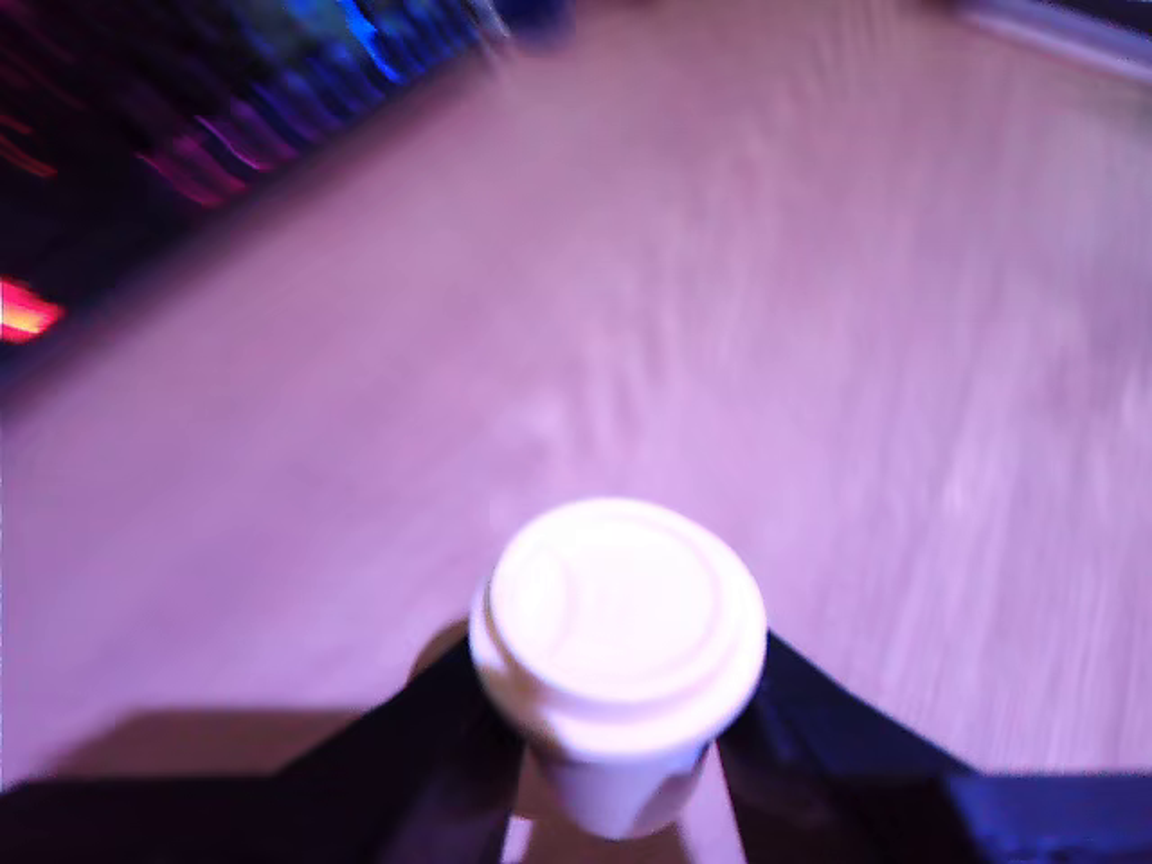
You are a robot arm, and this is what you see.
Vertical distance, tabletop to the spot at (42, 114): 1.7 in
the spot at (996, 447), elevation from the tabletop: 0.0 in
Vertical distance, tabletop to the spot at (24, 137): 1.7 in
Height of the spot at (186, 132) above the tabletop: 1.4 in
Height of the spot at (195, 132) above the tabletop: 1.4 in
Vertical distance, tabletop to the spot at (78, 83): 1.7 in
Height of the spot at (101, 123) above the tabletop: 1.6 in
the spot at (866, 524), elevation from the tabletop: 0.0 in
